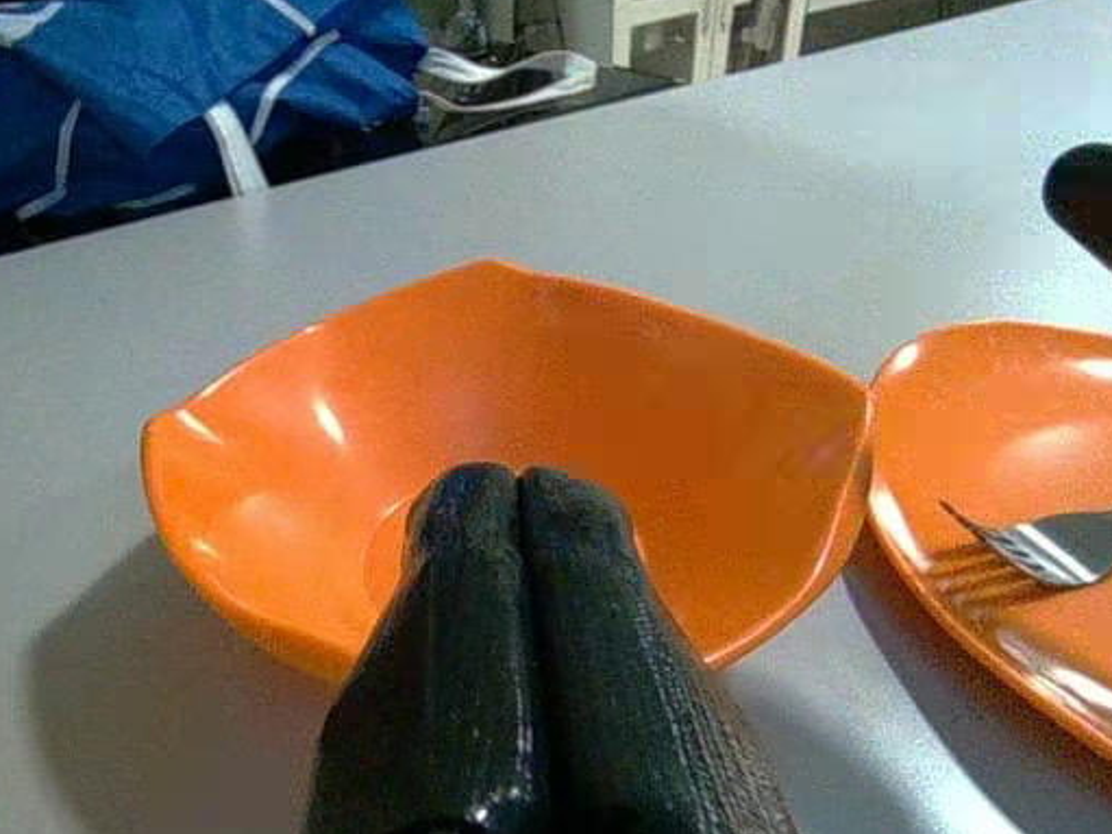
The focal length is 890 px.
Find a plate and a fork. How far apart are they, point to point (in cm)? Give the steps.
Plate: at (460, 390), depth ≈ 31.2 cm
Fork: at (1069, 552), depth ≈ 25.5 cm
Difference in the image plane ≈ 18.0 cm
Depth difference = 31.2 − 25.5 = 5.7 cm
Straight-line distance = √(difference in the image plane² + depth difference²) = √(18.0² + 5.7²) = 18.9 cm
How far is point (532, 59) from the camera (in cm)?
79.9
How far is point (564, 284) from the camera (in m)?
0.312
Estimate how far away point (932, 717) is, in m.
0.223
